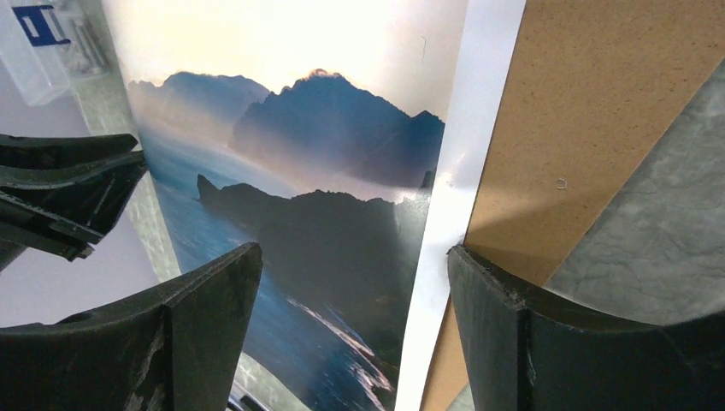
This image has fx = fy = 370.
Operator question: is the blue label on the right of the gripper? -> no
Do you know how far the fingertips are from the brown backing board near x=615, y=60? -> 10.4 centimeters
how far ahead along the gripper direction is the blue label -> 18.3 centimeters
